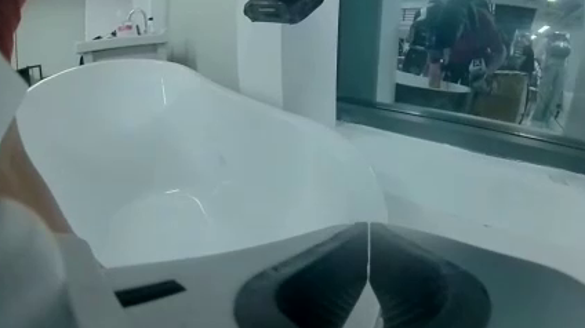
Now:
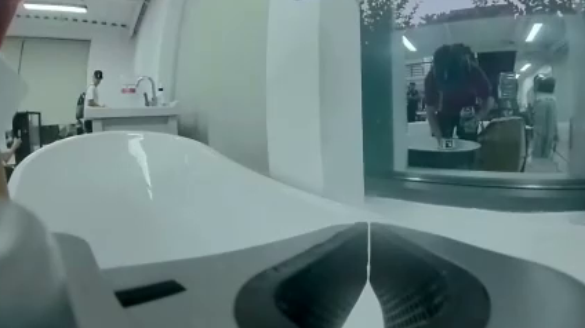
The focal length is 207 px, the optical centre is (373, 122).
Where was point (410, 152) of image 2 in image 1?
[397, 86]
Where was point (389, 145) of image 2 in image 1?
[374, 75]
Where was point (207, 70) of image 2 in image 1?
out of view
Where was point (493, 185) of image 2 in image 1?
[475, 126]
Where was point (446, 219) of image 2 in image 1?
[415, 151]
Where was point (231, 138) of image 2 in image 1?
[217, 62]
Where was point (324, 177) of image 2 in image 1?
[287, 89]
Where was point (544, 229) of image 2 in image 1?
[519, 180]
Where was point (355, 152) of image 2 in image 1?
[328, 71]
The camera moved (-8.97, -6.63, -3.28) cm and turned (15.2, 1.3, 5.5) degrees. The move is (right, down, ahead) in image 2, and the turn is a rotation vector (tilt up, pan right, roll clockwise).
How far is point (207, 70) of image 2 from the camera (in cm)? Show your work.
In image 1: out of view, so can't triangulate
Estimated depth ≈ 99.6 cm
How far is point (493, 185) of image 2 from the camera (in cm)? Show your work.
In image 1: (475, 126)
Lens distortion: too large to triangulate
Estimated depth ≈ 61.0 cm
